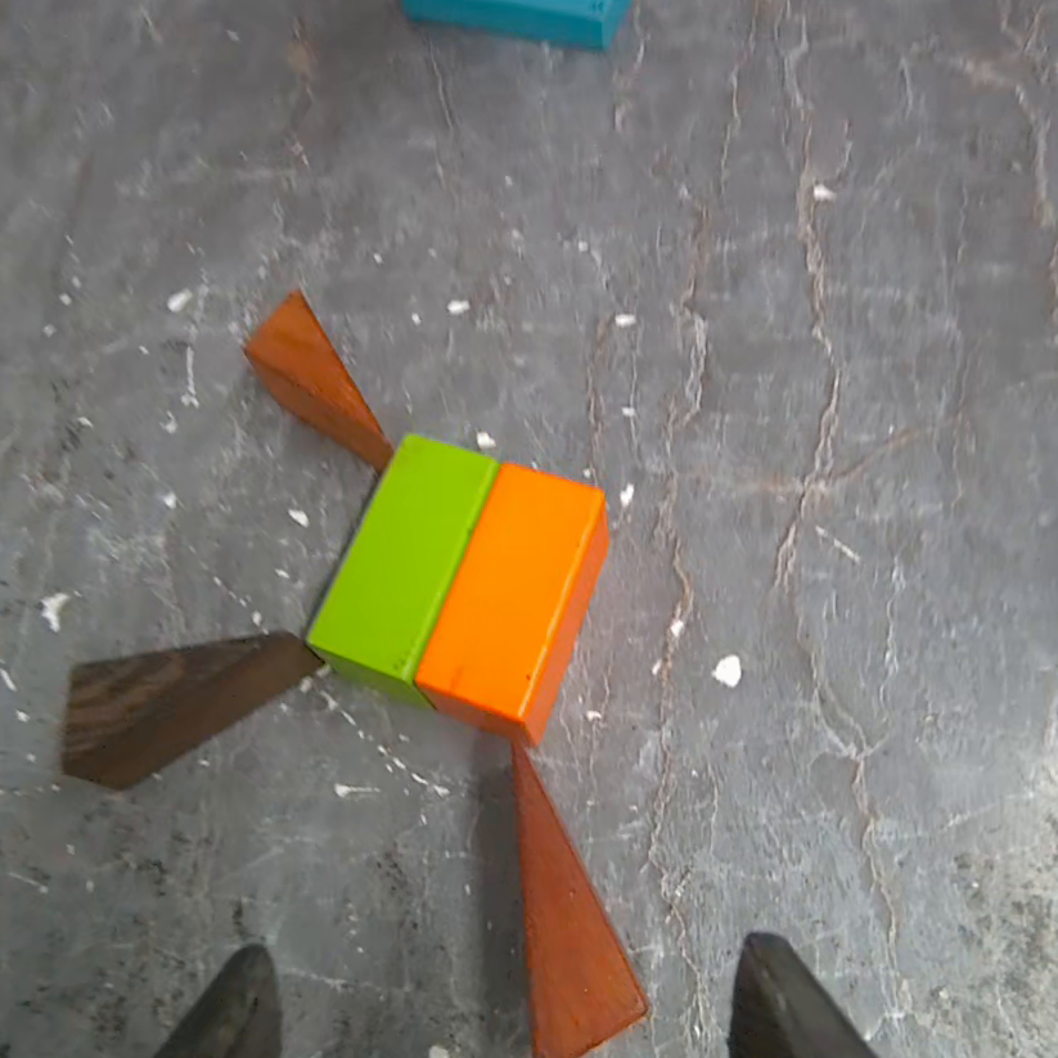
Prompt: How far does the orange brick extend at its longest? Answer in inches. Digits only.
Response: 2.4

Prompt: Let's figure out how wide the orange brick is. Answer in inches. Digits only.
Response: 1.3

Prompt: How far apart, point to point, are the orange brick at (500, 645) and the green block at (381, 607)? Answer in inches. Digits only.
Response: 1.3

